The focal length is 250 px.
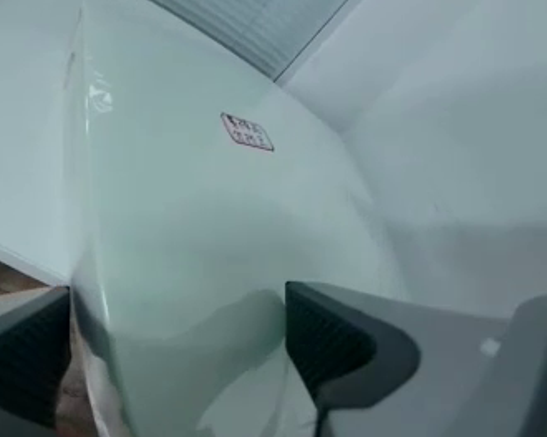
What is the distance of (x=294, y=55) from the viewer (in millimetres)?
581

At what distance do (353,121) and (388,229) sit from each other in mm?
357

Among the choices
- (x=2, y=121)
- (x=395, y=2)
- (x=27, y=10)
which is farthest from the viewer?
(x=395, y=2)

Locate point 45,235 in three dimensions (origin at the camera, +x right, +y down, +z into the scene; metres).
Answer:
(-0.120, 0.016, 0.100)

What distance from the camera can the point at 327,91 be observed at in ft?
2.173

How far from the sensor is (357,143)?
72.3cm

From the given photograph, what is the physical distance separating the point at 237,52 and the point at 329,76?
0.842ft

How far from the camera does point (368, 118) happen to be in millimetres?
716

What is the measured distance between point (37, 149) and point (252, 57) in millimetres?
595

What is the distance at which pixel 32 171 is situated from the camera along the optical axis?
0.104 m

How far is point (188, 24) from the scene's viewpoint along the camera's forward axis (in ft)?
1.481

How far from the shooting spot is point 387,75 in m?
0.653

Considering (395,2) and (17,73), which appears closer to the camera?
(17,73)

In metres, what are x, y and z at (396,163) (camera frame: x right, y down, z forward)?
(0.307, -0.124, 0.617)

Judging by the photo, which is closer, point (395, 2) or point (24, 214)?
point (24, 214)

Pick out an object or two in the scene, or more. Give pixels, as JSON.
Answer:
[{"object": "sheet", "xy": [174, 230]}]

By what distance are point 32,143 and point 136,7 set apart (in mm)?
423

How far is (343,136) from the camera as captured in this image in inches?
30.23
